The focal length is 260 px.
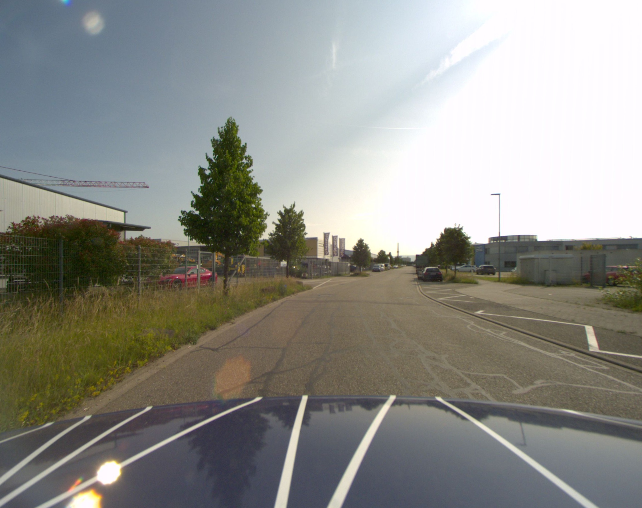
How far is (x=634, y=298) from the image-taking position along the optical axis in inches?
405

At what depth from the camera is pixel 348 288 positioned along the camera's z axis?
64.3ft

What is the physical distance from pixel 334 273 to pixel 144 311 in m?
31.6

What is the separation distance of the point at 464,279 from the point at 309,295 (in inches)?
703

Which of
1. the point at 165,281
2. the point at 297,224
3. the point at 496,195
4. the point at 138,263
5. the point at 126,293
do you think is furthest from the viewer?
the point at 496,195

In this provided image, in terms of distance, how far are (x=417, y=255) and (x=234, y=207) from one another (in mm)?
52698

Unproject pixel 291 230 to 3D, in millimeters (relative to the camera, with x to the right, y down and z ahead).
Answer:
(-1854, -1386, 15819)

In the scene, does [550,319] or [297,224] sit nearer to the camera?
[550,319]

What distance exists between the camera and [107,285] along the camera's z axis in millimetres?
7564

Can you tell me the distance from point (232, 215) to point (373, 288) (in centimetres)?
1393

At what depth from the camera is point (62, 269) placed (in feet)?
20.1

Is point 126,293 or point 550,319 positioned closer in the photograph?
point 550,319

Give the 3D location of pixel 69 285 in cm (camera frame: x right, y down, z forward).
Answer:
(-685, 86, 660)

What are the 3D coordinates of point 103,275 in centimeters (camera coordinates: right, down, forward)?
(-638, 63, 717)

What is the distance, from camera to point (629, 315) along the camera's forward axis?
8651mm

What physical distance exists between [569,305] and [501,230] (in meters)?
15.9

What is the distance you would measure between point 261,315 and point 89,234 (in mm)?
5393

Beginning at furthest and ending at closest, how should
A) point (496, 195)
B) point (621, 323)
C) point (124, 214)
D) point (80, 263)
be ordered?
1. point (124, 214)
2. point (496, 195)
3. point (621, 323)
4. point (80, 263)

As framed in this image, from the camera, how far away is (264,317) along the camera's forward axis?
817 centimetres

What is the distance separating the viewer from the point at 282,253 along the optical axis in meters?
15.7

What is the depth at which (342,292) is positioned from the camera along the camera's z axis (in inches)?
648

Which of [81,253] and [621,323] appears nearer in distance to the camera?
[81,253]

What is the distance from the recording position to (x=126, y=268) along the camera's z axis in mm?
8126
